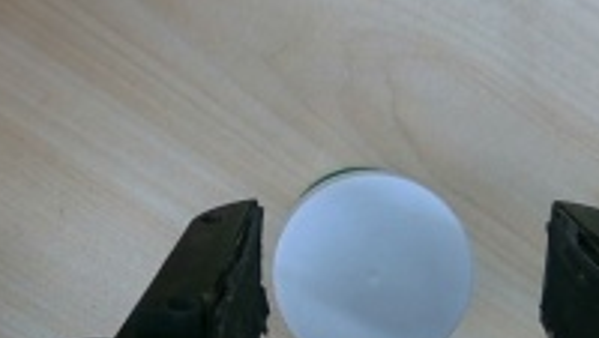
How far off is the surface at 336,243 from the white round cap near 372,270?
0.9cm

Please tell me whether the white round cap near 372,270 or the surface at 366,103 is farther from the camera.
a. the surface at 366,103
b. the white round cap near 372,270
a

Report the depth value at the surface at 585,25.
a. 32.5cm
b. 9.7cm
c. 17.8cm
c

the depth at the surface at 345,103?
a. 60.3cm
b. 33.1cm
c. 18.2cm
c

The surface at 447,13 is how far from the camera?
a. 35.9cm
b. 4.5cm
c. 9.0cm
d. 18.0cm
d

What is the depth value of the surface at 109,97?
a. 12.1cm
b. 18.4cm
b

